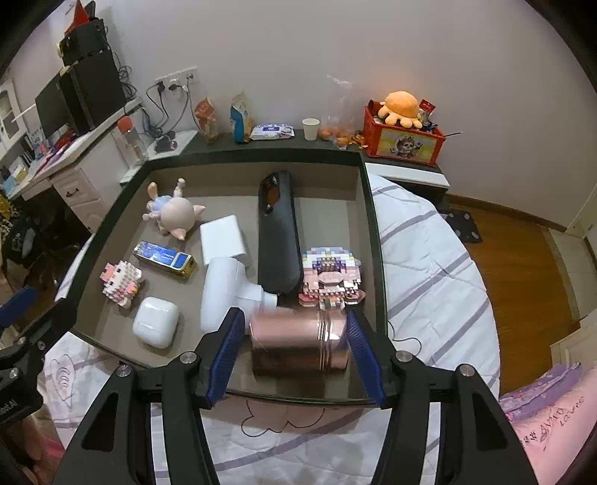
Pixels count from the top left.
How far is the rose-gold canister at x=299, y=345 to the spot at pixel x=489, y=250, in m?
1.529 m
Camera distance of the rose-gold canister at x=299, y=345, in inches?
4.7 in
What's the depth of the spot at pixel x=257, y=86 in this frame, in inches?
32.1 in
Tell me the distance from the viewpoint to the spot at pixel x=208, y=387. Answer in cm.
6.2 cm
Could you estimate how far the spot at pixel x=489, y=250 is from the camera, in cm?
104.8 cm
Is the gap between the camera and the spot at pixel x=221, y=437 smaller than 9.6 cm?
no
